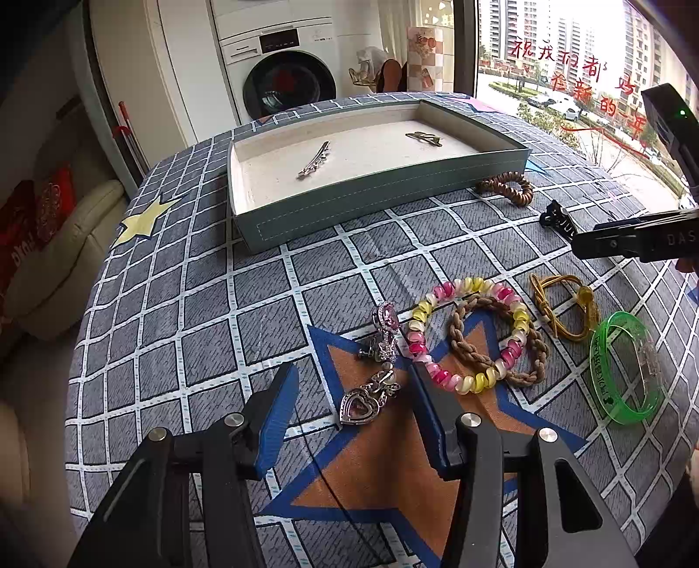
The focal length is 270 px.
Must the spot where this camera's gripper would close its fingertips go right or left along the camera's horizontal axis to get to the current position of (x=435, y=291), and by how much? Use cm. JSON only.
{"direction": "right", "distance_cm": 4.7}

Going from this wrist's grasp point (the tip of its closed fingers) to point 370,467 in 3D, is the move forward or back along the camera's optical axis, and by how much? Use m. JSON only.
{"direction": "back", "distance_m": 0.028}

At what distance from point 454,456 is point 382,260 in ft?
0.424

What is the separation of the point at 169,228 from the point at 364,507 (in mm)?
299

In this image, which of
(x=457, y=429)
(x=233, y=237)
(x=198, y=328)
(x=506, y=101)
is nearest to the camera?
(x=457, y=429)

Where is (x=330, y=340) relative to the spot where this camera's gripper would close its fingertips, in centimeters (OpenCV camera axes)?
(-1.1, -1.3, 1.2)

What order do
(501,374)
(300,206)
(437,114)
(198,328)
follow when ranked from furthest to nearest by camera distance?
(437,114) → (300,206) → (198,328) → (501,374)

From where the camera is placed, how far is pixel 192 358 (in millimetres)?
142

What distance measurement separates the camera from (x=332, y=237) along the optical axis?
0.192 meters

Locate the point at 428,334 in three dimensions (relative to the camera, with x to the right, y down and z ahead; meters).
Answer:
(0.040, 0.019, 0.139)

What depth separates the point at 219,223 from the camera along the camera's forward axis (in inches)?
8.78

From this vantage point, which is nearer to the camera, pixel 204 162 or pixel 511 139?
pixel 511 139

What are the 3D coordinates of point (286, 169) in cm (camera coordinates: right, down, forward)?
(-7.2, -14.1, 26.5)

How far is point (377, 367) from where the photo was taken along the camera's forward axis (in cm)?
13.1

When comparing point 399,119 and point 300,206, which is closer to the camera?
point 300,206

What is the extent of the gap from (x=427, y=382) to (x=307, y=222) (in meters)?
0.140

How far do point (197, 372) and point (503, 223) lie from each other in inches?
9.46

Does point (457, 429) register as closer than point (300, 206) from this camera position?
Yes

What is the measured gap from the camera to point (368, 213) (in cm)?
20.4

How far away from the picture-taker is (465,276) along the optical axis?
161mm

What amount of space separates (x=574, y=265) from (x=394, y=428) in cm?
18.1

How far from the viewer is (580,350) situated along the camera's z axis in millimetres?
119

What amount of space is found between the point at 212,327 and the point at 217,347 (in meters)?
0.015

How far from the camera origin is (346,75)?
1.103 meters

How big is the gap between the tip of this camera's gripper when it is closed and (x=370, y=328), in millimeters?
26

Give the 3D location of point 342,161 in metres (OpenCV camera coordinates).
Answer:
(-0.011, -0.145, 0.259)

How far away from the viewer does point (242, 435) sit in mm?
70
